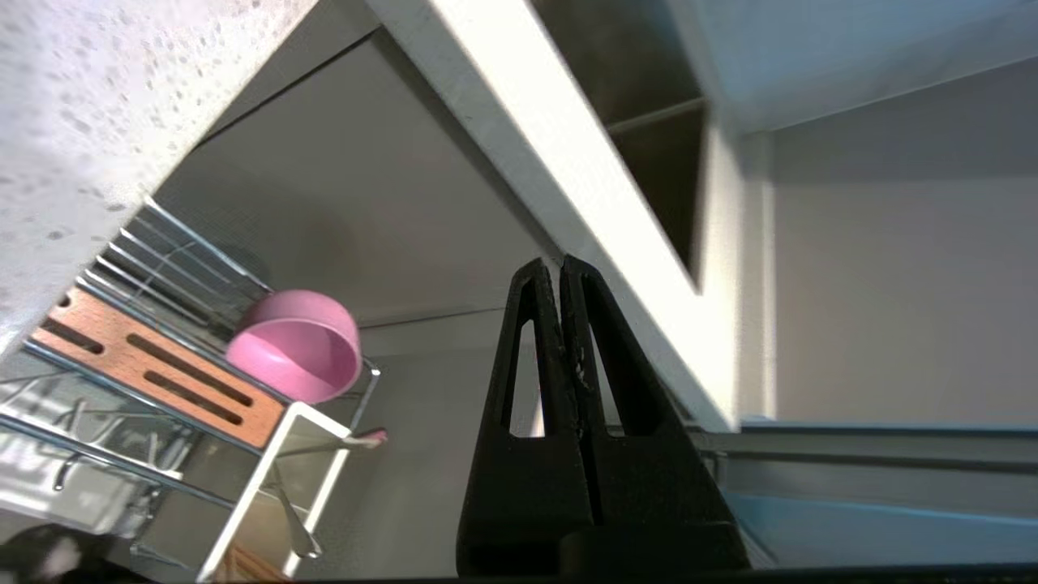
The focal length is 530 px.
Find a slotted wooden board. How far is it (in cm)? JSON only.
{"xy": [102, 339], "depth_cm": 39.5}
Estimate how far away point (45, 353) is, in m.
0.370
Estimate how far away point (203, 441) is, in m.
0.517
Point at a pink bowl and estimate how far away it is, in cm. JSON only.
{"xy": [293, 347], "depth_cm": 55.9}
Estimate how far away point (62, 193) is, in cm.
17.0
